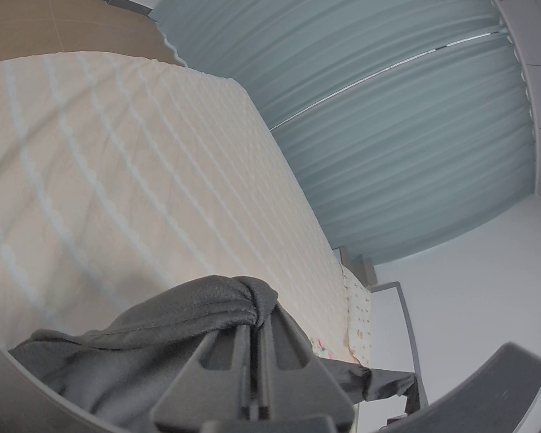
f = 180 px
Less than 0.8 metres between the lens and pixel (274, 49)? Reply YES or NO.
NO
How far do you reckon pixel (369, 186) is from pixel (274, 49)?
Best guess: 1.31 metres.
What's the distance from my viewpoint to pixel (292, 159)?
Maybe 1.48 metres.
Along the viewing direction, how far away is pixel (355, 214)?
That's 1.62 metres.
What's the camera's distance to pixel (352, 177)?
Close to 1.45 metres.
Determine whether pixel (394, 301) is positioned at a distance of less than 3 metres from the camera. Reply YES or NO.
YES
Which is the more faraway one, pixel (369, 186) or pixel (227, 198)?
Pixel (369, 186), I'd say.
